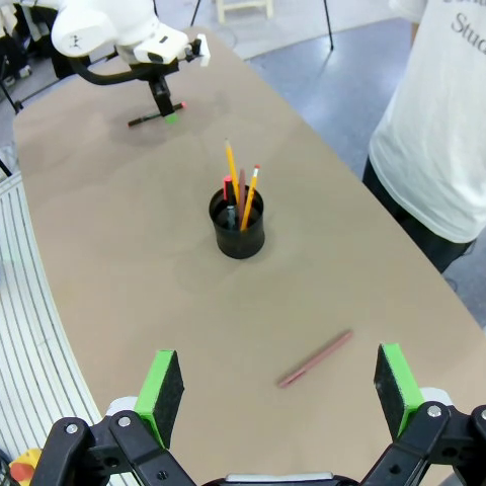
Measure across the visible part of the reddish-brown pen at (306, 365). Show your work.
Real span ~ 13.9 cm
Endpoints: (279, 387), (351, 331)
Span in the image = sqrt((351 - 279)**2 + (387 - 331)**2) = 91 px
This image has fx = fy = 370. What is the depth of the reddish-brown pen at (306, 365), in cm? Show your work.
Distance from the camera = focal length * real span / span in the image = 370 * 13.9 / 91 = 56.5 cm
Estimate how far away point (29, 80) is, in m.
2.21
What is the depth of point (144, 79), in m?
0.61
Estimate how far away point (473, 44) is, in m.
0.44
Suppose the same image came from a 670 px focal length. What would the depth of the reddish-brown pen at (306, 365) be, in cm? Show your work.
Distance from the camera = focal length * real span / span in the image = 670 * 13.9 / 91 = 102.3 cm
